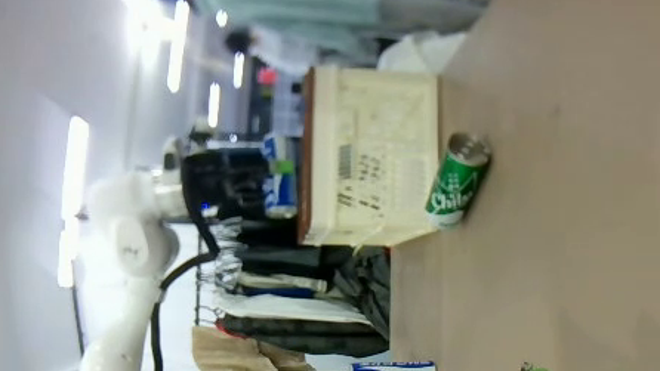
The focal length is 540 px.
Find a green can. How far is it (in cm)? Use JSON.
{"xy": [465, 163], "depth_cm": 60.9}
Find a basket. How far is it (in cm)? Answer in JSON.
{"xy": [370, 142], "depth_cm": 81.1}
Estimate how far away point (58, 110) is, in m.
2.84
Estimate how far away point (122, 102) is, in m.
3.67
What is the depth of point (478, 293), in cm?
64.7
